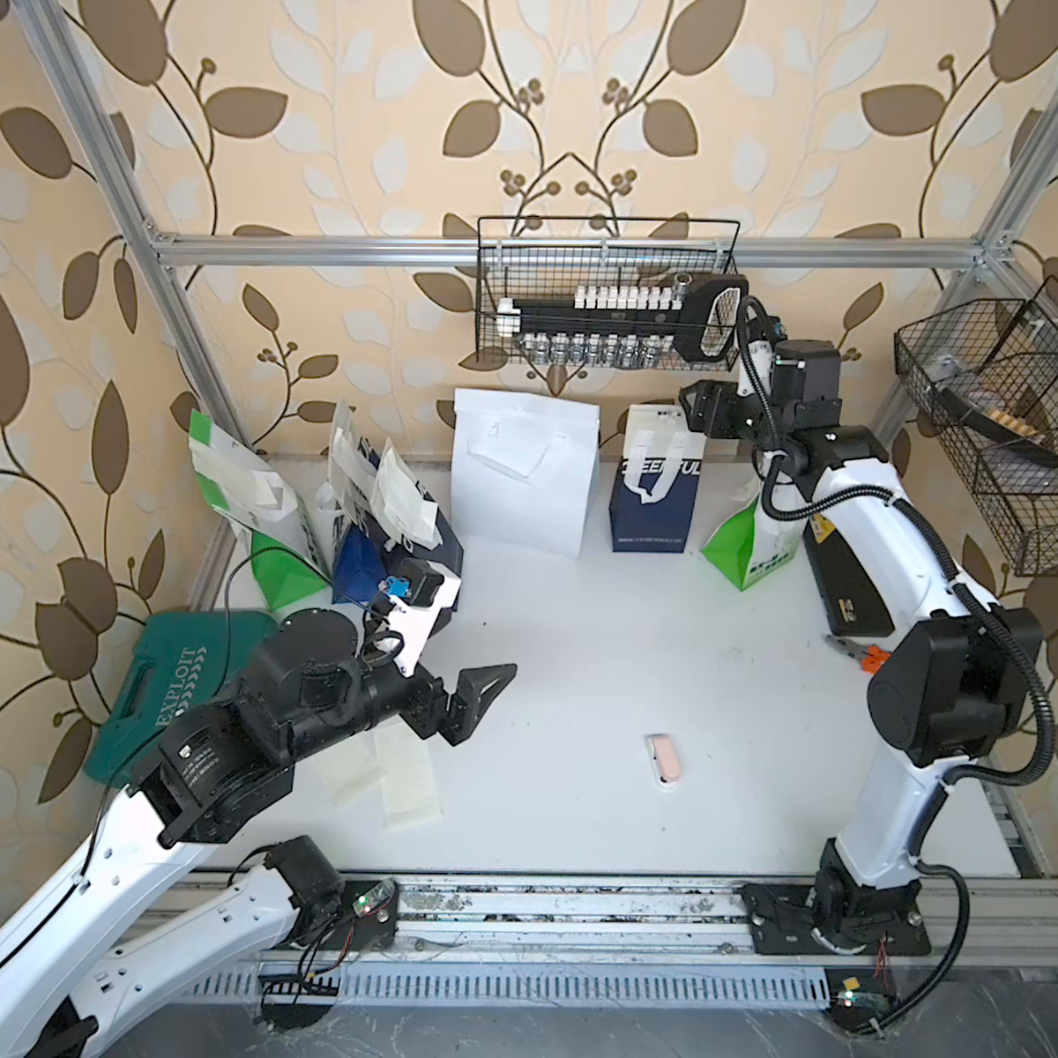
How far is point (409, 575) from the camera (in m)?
0.520
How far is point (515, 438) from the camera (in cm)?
101.2
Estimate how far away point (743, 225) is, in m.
0.894
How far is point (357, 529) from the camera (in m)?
0.901
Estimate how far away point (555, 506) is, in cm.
101.7
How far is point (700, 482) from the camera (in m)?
0.994
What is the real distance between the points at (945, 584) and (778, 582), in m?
0.540
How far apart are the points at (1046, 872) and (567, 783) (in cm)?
61.7
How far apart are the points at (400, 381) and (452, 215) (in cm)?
31.2
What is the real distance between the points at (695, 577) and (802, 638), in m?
0.184
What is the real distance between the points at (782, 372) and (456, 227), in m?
0.509
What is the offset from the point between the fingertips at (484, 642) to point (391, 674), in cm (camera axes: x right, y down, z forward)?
-7.2, 1.0, -9.2
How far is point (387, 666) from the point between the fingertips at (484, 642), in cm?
11.9
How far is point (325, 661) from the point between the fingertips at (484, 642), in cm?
21.5
